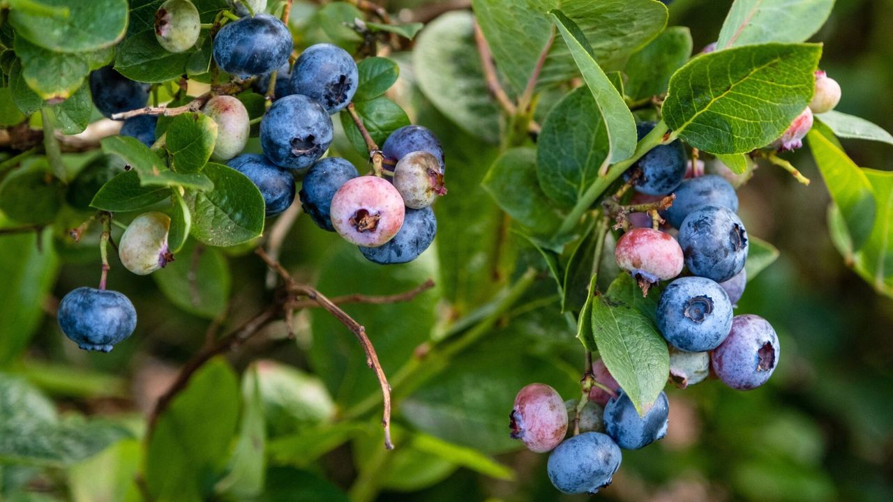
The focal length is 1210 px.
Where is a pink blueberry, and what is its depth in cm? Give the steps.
Pixel: (367, 210)
Opposite edges: (331, 206), (404, 215)
Size in the image = √((404 - 331)² + (215 - 206)²) = 74 px
Actual size ≈ 1.3 cm
Distance from the camera = focal length · actual size / size in the image = 1210 · 1.3 / 74 = 21.3 cm
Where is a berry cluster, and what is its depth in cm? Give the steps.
Pixel: (677, 314)
Opposite edges: (570, 489), (820, 72)
Size in the image = √((820 - 570)² + (489 - 72)²) = 486 px
Actual size ≈ 9.0 cm
Distance from the camera = focal length · actual size / size in the image = 1210 · 9.0 / 486 = 22.4 cm
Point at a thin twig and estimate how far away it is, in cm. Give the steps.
Pixel: (491, 72)
Opposite edges: (474, 23), (509, 114)
Size in the image = √((509 - 474)² + (114 - 23)²) = 97 px
Actual size ≈ 2.5 cm
Distance from the camera = focal length · actual size / size in the image = 1210 · 2.5 / 97 = 31.2 cm
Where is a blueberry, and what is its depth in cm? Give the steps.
Pixel: (96, 318)
Opposite edges: (57, 314), (136, 323)
Size in the image = √((136 - 57)² + (323 - 314)²) = 80 px
Actual size ≈ 1.4 cm
Distance from the camera = focal length · actual size / size in the image = 1210 · 1.4 / 80 = 21.2 cm
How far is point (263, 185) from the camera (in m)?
0.22
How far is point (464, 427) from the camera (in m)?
0.31
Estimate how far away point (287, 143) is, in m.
0.21
